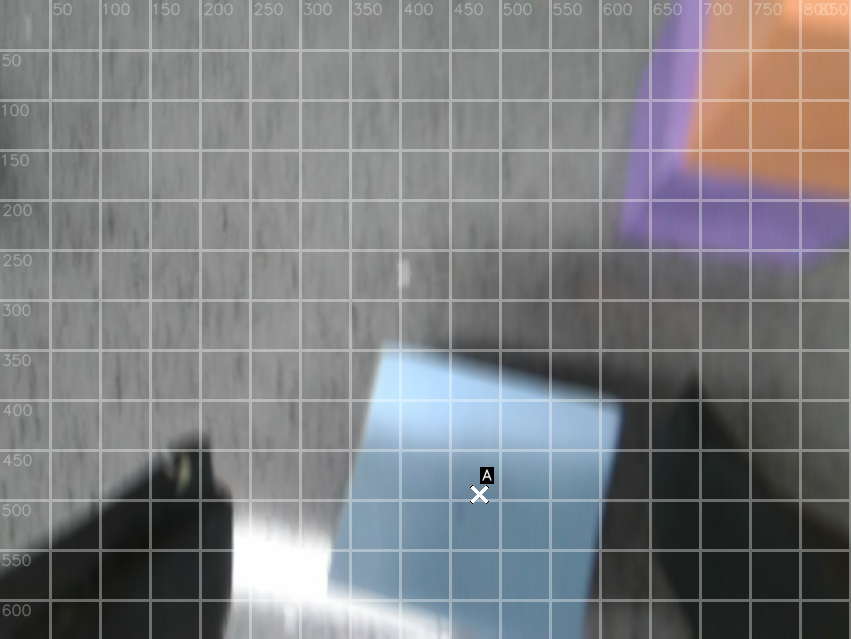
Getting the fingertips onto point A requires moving 1.0 centimeters right, 2.5 centimeters down and 3.1 centimeters forward.
